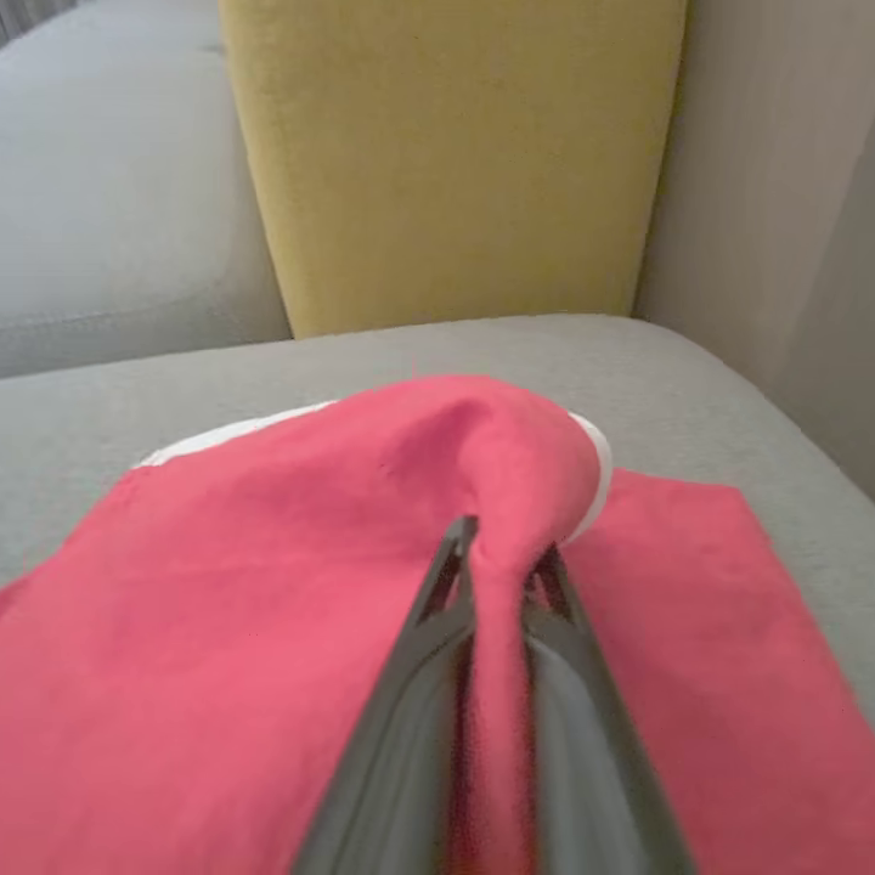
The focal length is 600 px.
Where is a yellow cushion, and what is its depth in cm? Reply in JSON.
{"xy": [455, 119], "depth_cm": 40.7}
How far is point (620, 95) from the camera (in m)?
0.429
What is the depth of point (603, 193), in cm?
47.8
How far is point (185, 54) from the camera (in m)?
1.165
